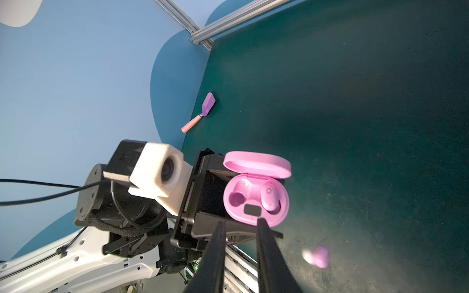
Query: What's the end-to-end length of the loose earbud at (316, 256)? (Unit: inches) Number only.
Result: 1.9
Query: Along the viewing direction, how far away is the open case at (256, 198)? (Unit: inches) Number only.
Result: 5.6
